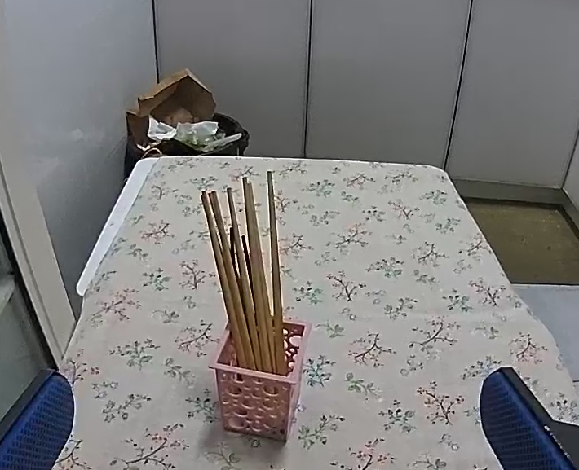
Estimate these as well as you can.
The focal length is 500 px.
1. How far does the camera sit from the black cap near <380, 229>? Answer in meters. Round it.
I don't see the black cap anywhere in the frame.
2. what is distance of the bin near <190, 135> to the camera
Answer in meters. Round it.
Around 1.03 m
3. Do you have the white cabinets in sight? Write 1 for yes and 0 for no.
1
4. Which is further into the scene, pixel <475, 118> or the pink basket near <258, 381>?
Pixel <475, 118>
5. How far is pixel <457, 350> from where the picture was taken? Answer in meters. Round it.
Around 0.58 m
